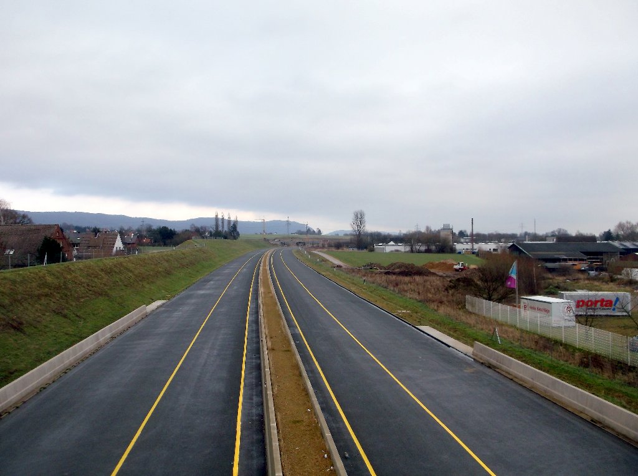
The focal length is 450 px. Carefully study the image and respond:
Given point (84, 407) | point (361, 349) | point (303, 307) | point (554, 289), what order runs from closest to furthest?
1. point (84, 407)
2. point (361, 349)
3. point (303, 307)
4. point (554, 289)

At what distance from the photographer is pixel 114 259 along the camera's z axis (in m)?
48.0

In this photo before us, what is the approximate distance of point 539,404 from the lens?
16.3 meters

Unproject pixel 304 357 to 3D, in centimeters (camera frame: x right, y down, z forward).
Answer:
(-70, 597, 2245)

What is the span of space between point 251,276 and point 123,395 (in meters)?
45.8

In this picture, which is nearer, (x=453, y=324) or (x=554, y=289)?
(x=453, y=324)

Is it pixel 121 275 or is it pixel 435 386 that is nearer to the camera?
pixel 435 386

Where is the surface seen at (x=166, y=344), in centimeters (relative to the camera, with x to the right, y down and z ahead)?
(-851, 597, 2522)

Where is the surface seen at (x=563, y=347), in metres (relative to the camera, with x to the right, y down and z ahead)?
(14.17, 6.37, 26.16)

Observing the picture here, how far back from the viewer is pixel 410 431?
13.9 m

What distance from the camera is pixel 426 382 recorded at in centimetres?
1867

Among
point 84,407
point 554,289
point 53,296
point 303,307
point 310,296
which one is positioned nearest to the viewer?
point 84,407

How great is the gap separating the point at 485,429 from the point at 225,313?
948 inches

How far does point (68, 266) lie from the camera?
37094mm

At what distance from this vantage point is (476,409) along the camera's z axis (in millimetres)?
15734

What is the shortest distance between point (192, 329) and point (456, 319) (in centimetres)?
1883

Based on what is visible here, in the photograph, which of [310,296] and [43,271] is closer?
[43,271]

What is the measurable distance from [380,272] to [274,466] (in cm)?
6626

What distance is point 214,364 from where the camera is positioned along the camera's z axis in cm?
2139

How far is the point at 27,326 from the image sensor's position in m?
24.8

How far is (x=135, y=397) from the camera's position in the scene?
17031 millimetres

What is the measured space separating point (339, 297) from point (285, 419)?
96.4 feet

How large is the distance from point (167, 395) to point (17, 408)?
16.7 feet
